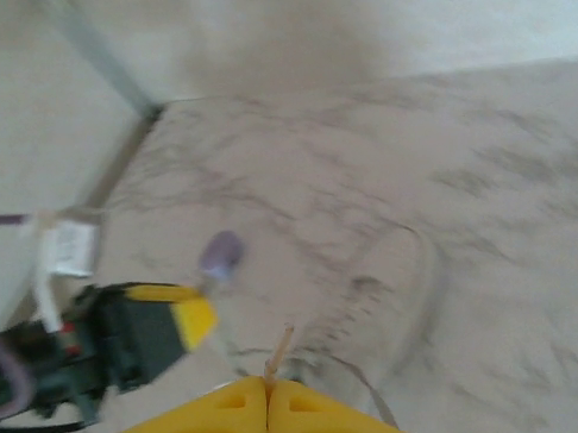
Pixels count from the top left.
The distance from the camera to the spot at (108, 175) is 893mm.
From the spot at (575, 183) to the spot at (106, 146) it is 766mm.
Of the spot at (131, 324) and the spot at (220, 239), the shallower in depth is the spot at (131, 324).
Looking through the camera, the spot at (106, 146) is about 887mm away.
Between the spot at (151, 48) and the spot at (431, 111), the one more in the foreground is the spot at (431, 111).
From the lens, the spot at (575, 183) is about 446mm away.
